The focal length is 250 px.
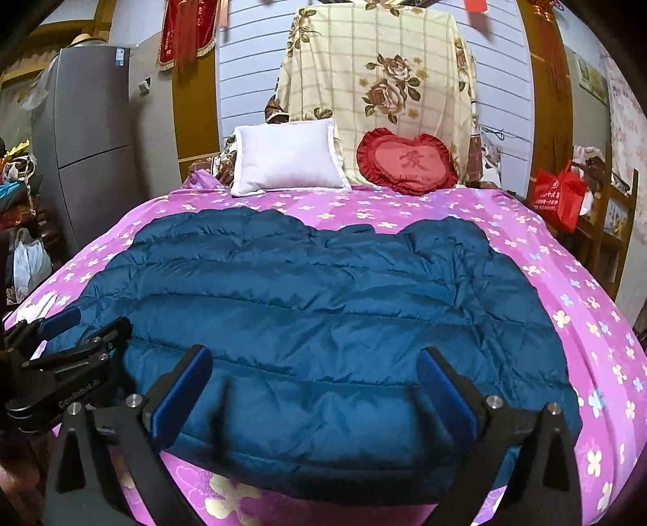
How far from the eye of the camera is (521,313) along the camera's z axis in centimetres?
14.9

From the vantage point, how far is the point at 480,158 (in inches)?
31.38

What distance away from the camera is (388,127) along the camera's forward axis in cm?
92.8

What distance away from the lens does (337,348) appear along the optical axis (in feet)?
0.486

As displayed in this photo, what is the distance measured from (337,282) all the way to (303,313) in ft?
0.128

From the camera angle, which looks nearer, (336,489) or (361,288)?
(336,489)

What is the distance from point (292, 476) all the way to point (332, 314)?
112 millimetres

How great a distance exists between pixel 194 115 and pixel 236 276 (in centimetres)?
143.6

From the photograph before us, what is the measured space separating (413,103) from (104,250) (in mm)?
1257

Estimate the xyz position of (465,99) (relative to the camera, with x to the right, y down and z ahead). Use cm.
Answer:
(63.2, -73.3, 68.1)

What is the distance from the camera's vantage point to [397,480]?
0.090 meters

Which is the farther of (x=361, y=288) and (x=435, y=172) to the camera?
(x=435, y=172)

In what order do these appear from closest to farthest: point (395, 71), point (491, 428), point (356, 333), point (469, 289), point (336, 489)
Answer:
1. point (491, 428)
2. point (336, 489)
3. point (356, 333)
4. point (469, 289)
5. point (395, 71)

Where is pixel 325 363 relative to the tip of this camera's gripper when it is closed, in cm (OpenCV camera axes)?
(0.7, 1.6, 1.2)

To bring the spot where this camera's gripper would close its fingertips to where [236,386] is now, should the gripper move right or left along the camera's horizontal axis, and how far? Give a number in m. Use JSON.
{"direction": "left", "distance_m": 0.044}

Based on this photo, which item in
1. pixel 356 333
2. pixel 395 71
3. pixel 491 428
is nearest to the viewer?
pixel 491 428

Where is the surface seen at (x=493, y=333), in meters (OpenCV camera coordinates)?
(0.133, 0.042, 0.143)

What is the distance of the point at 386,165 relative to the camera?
925 millimetres

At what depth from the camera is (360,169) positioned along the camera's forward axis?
988 mm

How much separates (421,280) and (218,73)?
1494mm

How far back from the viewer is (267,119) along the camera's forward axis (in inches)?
35.10

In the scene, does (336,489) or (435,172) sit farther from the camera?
(435,172)

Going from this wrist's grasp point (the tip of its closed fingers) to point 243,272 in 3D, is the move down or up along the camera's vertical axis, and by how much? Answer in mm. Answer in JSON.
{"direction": "up", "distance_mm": 39}

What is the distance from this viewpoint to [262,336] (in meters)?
0.154

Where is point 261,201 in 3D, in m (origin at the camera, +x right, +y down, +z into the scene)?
(-0.153, -0.224, 0.709)

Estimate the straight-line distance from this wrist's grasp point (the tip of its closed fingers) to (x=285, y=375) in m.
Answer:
0.030

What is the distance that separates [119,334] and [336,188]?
81.5 centimetres
